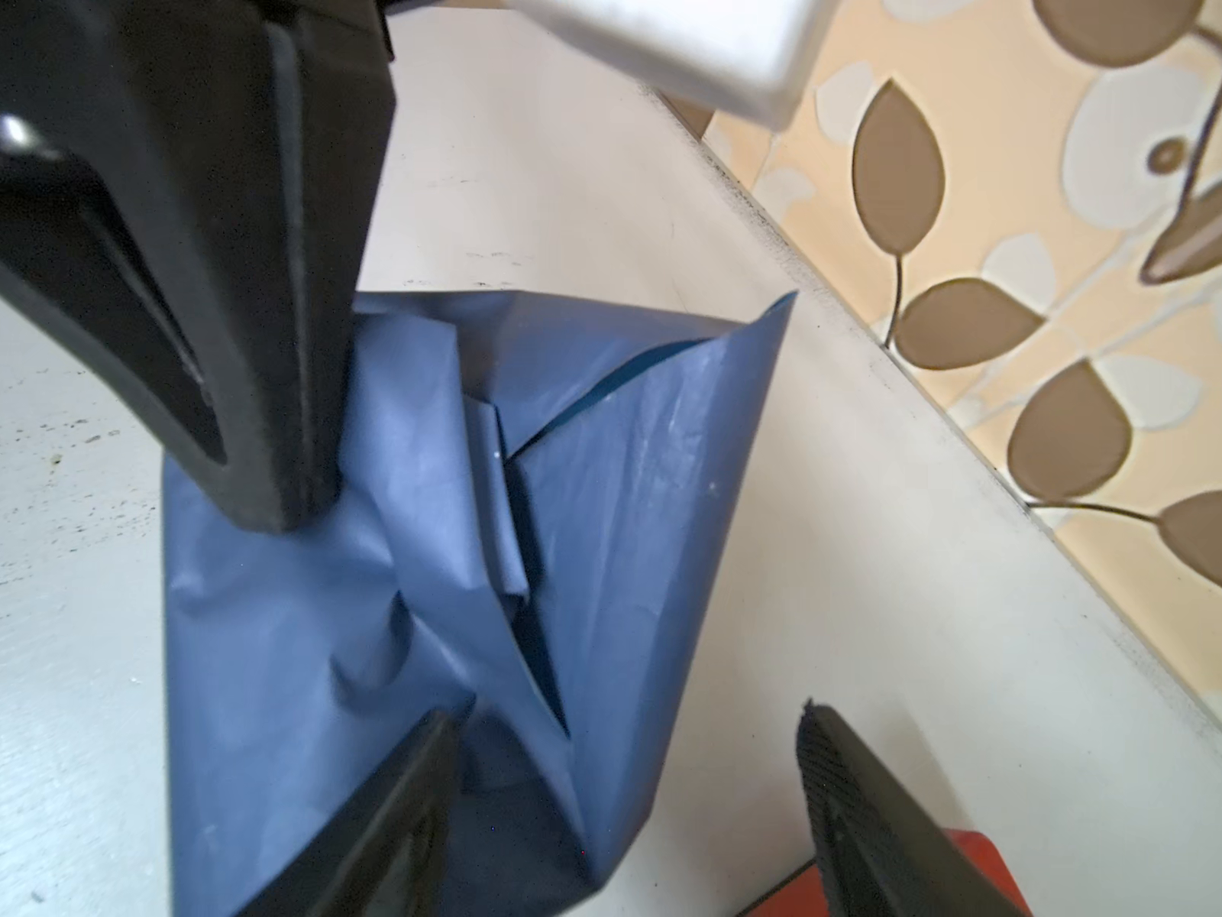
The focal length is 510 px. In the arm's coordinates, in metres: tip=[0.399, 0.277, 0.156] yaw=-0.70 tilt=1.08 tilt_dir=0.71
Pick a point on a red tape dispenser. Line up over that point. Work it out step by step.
Red tape dispenser: at (949, 872)
Going straight down, the gripper lands at: (625, 742)
Gap right in the image ≈ 0.025 m
Gap up in the image ≈ -0.016 m
Image right, in the arm's axes = (cos(yaw), sin(yaw)) = (cos(-0.70), sin(-0.70)) = (0.765, -0.644)
Image up, in the arm's axes = (-sin(yaw), cos(yaw)) = (0.644, 0.765)
Move = gap right × image right + gap up × image up = 0.025 × (0.765, -0.644) + (-0.016) × (0.644, 0.765) = (0.009, -0.028) m
Target = tip + move = (0.399, 0.277) + (0.009, -0.028) = (0.408, 0.249) m
Distance to move = √(0.009² + (-0.028)²) = 0.029 m
Lined up to begin with (within 0.02 m)? 0.029 ≥ 0.02, so no
